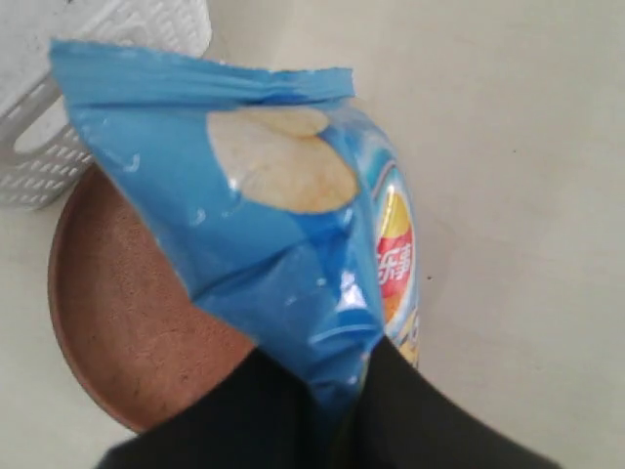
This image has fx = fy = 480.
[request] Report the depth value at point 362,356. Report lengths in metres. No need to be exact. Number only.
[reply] 0.09
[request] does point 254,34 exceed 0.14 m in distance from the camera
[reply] yes
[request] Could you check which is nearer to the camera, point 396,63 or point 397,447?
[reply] point 397,447
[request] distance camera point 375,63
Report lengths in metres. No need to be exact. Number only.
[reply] 0.24
